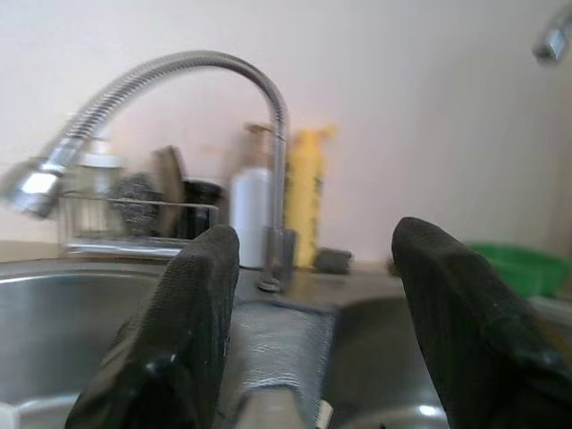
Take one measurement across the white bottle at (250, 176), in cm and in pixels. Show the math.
True span ≈ 18.6 cm
Edge pixels: (246, 266), (253, 124)
Span in pixels = √((253 - 246)² + (266 - 124)²) = 142 px
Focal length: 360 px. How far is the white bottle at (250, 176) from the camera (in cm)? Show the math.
Distance from the camera = focal length × true span / span in pixels = 360 × 18.6 / 142 = 47.2 cm
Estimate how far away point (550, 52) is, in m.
0.351
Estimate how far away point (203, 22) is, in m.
0.495
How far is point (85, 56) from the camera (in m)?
0.492
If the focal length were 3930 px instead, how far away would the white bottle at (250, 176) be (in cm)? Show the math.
Distance from the camera = focal length × true span / span in pixels = 3930 × 18.6 / 142 = 514.8 cm
